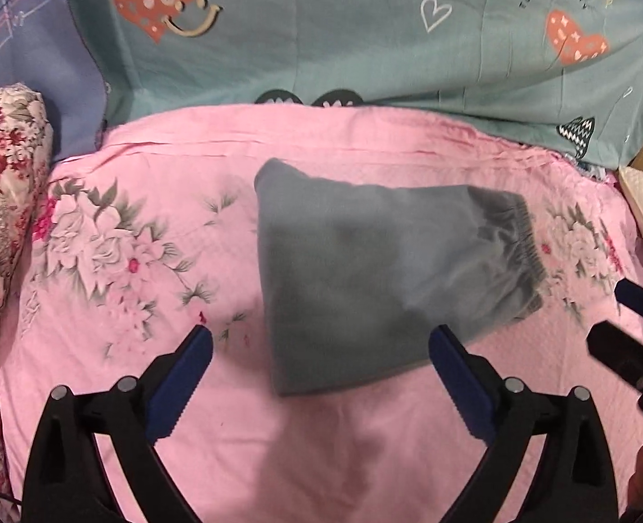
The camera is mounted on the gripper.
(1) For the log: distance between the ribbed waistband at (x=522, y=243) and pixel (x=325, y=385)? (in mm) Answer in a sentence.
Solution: The estimated distance from pixel (x=325, y=385) to the ribbed waistband at (x=522, y=243) is 211 mm.
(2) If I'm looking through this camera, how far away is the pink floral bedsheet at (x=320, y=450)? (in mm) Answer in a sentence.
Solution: Seen from the camera, the pink floral bedsheet at (x=320, y=450) lies at a depth of 160 mm.
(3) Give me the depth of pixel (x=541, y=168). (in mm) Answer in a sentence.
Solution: Pixel (x=541, y=168) lies at roughly 334 mm from the camera.
